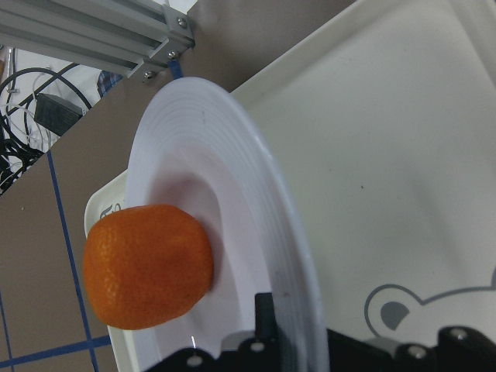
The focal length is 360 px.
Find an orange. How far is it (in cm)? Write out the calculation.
Position in the image: (149, 263)
Edge pixels: (84, 278), (211, 253)
Apparent span = sqrt((211 - 84)^2 + (278 - 253)^2) = 129 px
Physical span ≈ 7.0 cm
Distance = focal length * physical span / apparent span = 360 * 7.0 / 129 = 19.5 cm
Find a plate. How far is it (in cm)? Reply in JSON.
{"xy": [200, 159], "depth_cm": 18.5}
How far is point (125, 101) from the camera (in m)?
0.351
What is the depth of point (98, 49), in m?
0.264
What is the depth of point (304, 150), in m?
0.237
